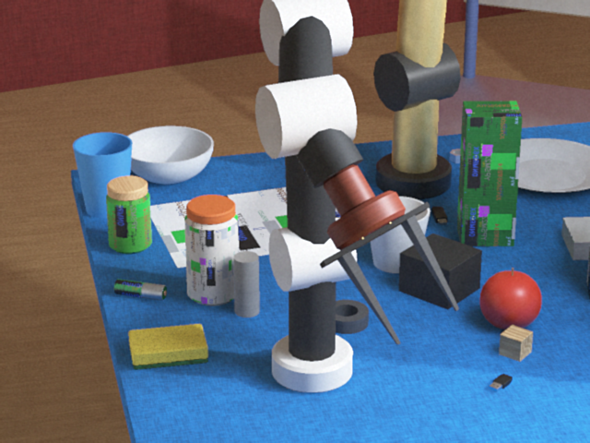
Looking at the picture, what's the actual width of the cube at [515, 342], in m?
0.04 m
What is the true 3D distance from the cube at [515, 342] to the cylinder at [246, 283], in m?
0.36 m
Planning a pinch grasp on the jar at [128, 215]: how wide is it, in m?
0.06 m
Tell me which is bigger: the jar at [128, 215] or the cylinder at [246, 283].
the jar
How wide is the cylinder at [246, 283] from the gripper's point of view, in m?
0.03 m
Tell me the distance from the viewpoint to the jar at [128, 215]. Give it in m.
2.27 m
